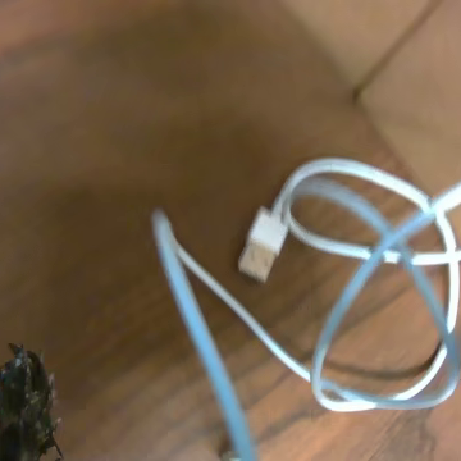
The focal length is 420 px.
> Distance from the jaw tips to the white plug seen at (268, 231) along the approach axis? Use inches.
approx. 3.1 in
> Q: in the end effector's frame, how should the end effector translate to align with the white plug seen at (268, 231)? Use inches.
right by 0.3 in; up by 0.1 in
